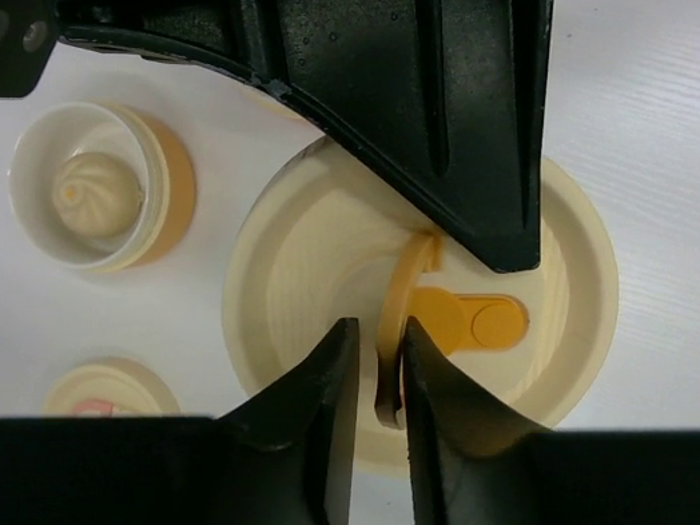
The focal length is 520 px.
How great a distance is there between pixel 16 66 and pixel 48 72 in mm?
303

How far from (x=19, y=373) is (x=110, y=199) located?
0.19 meters

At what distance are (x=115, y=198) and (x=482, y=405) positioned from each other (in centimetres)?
33.4

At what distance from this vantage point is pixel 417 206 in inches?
4.93

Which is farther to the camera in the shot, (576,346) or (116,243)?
(116,243)

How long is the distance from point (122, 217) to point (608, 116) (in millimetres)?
325

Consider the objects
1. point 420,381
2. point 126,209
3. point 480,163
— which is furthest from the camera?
point 126,209

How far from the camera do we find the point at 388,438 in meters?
0.16

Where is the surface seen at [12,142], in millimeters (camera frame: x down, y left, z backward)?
(-95, 266, -421)

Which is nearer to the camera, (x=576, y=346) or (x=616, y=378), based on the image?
(x=576, y=346)

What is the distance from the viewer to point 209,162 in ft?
1.25

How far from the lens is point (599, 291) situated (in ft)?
0.46

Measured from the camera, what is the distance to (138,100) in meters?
0.39

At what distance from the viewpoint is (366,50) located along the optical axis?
0.361 feet

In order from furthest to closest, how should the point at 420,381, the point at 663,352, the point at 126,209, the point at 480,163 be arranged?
1. the point at 126,209
2. the point at 663,352
3. the point at 480,163
4. the point at 420,381

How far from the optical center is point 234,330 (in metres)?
0.15

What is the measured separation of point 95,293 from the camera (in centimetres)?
41.3

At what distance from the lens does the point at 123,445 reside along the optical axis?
3.4cm

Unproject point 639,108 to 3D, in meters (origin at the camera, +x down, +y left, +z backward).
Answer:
(-0.094, -0.177, -0.310)

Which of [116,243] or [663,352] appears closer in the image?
[663,352]

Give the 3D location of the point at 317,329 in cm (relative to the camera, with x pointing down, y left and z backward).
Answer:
(1.9, 0.9, -15.2)

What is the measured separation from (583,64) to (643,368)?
194mm

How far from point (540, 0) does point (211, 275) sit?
32.4cm
